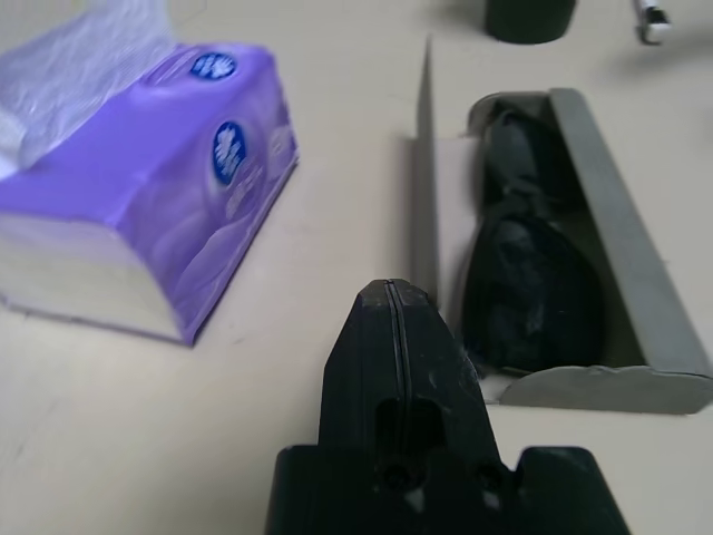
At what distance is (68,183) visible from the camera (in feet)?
0.440

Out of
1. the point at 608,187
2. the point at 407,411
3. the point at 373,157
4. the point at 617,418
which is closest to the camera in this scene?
the point at 407,411

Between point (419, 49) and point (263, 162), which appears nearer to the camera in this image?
point (263, 162)

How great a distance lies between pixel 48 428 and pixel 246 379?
0.232 feet

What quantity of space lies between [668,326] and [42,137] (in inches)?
8.13

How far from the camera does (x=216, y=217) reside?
166 millimetres

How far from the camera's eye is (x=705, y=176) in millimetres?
199

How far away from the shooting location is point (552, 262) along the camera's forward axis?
0.468 feet

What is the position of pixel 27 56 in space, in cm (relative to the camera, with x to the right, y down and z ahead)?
(-10.8, -7.0, 14.3)

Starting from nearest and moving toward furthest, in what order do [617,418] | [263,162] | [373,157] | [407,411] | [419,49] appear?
1. [407,411]
2. [617,418]
3. [263,162]
4. [373,157]
5. [419,49]

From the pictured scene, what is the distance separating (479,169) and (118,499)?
196mm

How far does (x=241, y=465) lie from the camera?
0.136 meters

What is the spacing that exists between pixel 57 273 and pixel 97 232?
4.0 cm

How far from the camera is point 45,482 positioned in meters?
0.140

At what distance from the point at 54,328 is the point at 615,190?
230 millimetres

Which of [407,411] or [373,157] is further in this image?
[373,157]

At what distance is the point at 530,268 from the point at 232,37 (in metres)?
0.343

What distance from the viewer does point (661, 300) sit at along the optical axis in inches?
5.16

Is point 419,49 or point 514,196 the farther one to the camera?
point 419,49

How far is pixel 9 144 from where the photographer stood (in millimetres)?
140

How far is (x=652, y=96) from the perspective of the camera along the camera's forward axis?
247mm

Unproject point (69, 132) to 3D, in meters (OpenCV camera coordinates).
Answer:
(-0.100, -0.048, 0.152)

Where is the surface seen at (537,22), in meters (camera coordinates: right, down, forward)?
(0.122, -0.167, 0.295)
